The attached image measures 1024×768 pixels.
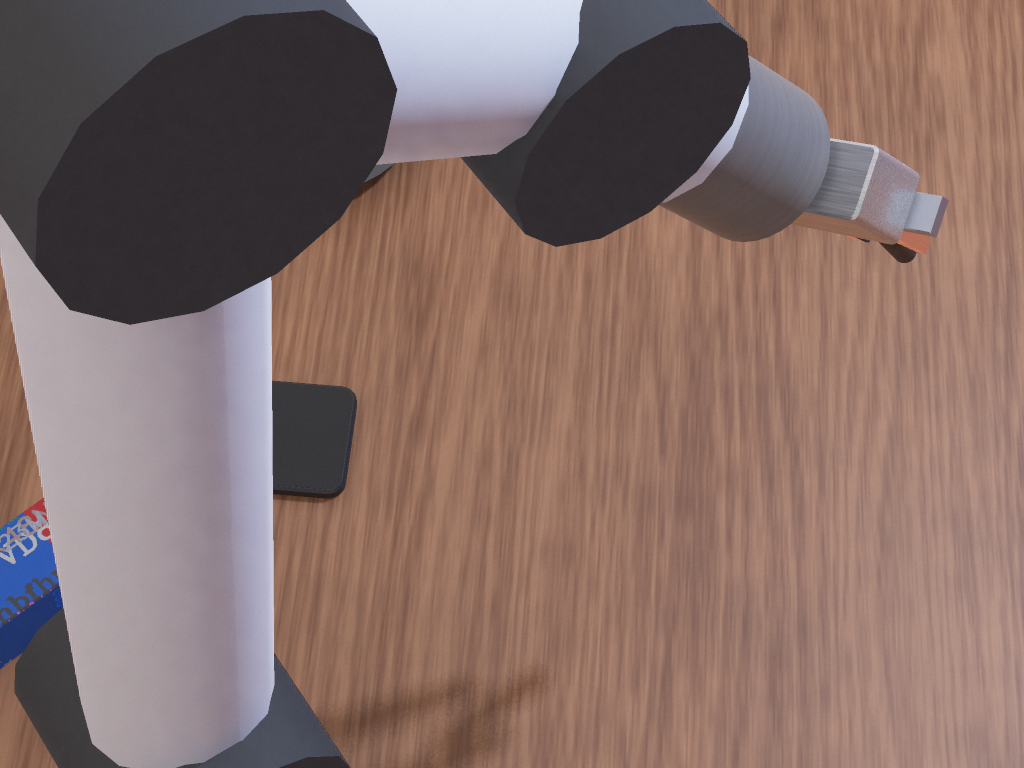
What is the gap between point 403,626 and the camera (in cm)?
104.1

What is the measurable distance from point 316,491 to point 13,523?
15.9 cm

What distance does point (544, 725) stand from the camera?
1012 millimetres

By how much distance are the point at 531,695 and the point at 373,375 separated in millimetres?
213

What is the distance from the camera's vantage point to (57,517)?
2.057ft

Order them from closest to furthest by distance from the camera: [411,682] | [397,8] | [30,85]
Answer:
[30,85] → [397,8] → [411,682]

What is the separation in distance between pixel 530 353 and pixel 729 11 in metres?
0.298

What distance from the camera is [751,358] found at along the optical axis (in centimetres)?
114.0

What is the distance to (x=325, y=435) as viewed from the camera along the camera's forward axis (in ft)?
3.587

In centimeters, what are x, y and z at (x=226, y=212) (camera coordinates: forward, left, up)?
(47.8, 6.8, 4.1)

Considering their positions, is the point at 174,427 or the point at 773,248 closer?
the point at 174,427

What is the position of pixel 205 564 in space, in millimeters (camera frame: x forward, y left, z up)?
(634, 97, -57)

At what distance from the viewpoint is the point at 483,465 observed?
109.5 centimetres

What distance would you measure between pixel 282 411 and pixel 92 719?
1.235ft

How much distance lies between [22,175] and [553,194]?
0.250 metres

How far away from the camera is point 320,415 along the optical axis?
1.100 m

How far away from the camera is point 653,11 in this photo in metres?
0.628

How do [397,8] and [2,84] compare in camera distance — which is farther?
[397,8]

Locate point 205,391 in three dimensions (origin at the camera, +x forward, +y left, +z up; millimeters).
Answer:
(560, 86, -2)

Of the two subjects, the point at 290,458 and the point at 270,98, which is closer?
the point at 270,98

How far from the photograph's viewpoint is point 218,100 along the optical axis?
1.463 ft

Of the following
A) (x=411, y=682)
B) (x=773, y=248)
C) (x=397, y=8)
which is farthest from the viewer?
(x=773, y=248)

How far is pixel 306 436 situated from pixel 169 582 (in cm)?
45.9
